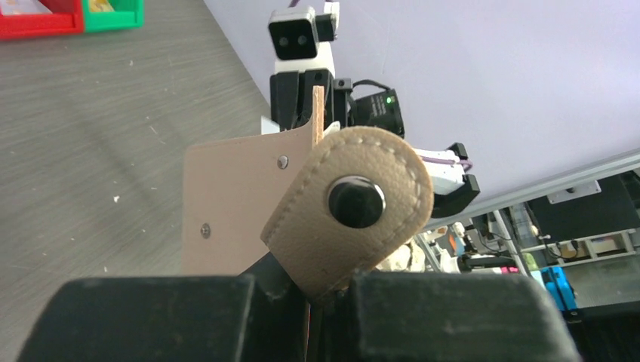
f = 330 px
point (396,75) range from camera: 785 millimeters
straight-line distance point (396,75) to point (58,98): 664 millimeters
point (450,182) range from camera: 489 millimeters
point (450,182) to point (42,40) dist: 651 millimeters
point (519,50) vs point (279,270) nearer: Point (279,270)
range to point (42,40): 487 millimeters
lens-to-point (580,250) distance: 4393 millimeters
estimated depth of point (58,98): 475 millimeters
